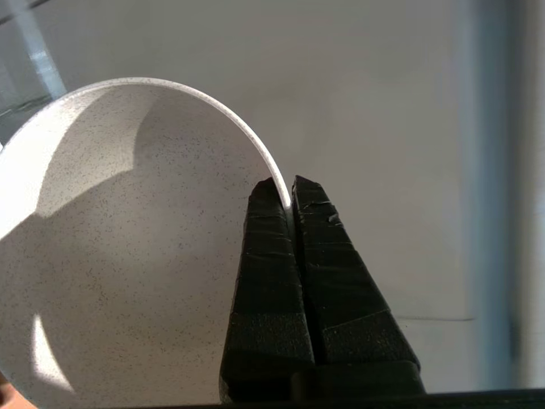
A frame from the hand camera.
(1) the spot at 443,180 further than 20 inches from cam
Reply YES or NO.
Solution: NO.
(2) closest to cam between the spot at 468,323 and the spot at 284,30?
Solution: The spot at 284,30.
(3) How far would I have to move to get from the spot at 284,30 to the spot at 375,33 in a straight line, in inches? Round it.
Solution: 2 inches.
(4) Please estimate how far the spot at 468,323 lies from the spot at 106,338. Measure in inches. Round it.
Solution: 10 inches.
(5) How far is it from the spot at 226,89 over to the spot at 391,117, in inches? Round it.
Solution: 4 inches.
